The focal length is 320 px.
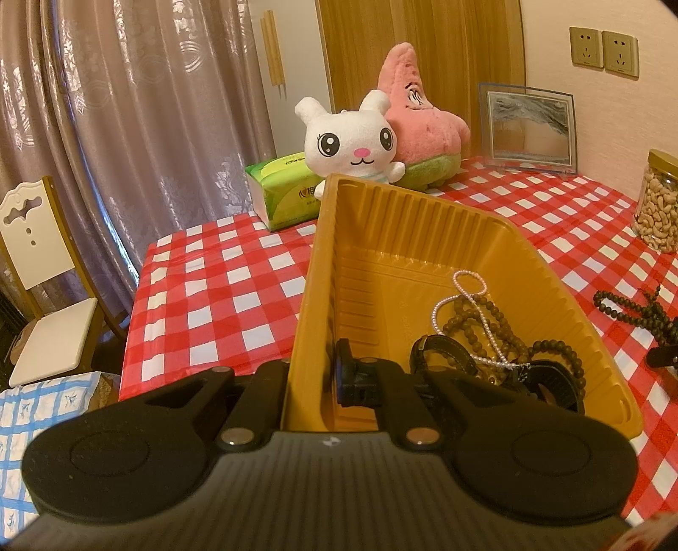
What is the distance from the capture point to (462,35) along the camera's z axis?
474 mm

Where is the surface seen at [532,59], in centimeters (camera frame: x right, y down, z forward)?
(48.9, -50.9, 52.3)

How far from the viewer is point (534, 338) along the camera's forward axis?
8.50 inches

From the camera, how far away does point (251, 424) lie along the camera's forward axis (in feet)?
0.210

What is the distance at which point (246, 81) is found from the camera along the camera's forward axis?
1.109 metres

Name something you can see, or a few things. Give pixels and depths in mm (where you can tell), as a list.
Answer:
- pearl necklace (466, 292)
- black watch (440, 360)
- white bunny plush (351, 135): 364 mm
- white chair (38, 276)
- green tissue pack (284, 186): 422 mm
- pink star plush (419, 110): 436 mm

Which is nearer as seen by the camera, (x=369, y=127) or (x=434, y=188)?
(x=369, y=127)

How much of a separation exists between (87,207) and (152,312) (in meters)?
1.173

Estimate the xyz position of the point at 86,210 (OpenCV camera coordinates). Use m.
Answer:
(-1.093, -0.259, 1.086)

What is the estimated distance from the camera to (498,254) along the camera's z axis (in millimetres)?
290

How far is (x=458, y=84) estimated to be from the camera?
536 millimetres

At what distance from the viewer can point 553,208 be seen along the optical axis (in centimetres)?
42.2

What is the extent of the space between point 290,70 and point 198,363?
692mm

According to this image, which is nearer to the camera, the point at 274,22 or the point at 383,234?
the point at 383,234

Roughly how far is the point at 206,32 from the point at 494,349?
137.1 centimetres

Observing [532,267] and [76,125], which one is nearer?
[532,267]

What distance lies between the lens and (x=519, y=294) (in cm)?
24.7

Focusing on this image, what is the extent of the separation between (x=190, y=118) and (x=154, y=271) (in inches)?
39.88
